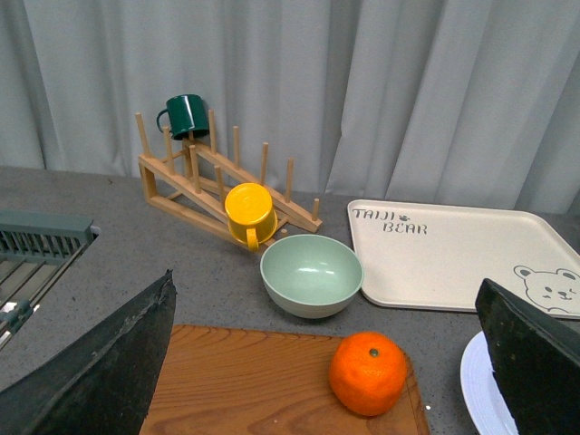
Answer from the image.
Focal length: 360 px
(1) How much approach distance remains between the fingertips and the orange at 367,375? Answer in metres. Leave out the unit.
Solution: 0.135
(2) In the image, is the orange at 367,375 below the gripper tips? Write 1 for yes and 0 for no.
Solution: 1
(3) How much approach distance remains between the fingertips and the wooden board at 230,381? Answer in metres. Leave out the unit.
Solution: 0.168
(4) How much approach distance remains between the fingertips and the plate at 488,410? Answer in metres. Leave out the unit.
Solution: 0.136
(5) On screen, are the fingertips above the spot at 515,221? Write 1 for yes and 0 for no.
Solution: 0
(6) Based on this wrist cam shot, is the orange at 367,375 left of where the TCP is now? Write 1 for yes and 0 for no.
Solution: 0
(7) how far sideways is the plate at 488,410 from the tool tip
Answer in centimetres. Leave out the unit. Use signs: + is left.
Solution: -18.7
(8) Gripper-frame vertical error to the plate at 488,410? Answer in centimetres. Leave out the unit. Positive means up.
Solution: -27.2
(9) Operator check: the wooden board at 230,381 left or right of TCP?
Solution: left
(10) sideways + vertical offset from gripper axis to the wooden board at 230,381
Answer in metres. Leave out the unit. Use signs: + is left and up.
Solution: (0.072, -0.269)
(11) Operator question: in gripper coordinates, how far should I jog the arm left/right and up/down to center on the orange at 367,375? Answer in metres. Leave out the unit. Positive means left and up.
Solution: (-0.061, -0.218)
